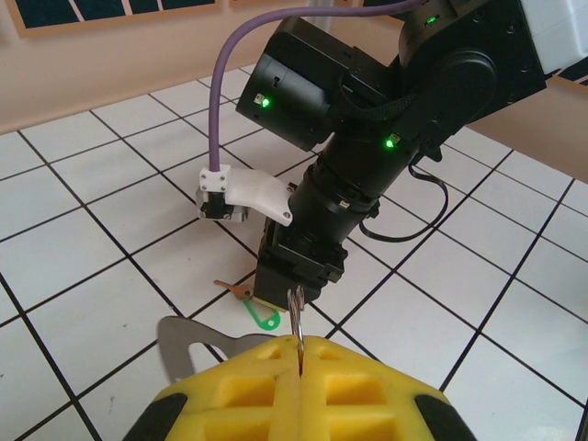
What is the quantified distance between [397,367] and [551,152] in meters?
0.543

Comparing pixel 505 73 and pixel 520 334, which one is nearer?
pixel 505 73

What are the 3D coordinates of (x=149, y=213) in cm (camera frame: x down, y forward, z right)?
(-1.0, 41.9, -16.5)

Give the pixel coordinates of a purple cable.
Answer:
[215, 97]

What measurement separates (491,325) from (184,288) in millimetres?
308

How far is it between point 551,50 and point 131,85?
0.612 metres

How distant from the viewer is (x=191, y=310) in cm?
33.8

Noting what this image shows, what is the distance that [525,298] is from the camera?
15.40 inches

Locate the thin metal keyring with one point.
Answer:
(296, 312)

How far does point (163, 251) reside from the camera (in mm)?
383

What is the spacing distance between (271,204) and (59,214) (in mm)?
279

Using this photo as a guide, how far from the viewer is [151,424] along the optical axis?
0.056 m

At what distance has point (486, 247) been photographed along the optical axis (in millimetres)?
441

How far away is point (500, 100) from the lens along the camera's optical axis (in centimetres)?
19.5

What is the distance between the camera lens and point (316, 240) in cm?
27.5

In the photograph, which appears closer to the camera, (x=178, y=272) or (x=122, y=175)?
(x=178, y=272)

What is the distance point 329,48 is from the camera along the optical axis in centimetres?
21.7

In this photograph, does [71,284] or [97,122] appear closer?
[71,284]

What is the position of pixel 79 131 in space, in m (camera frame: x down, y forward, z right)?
(-0.130, 0.515, -0.304)
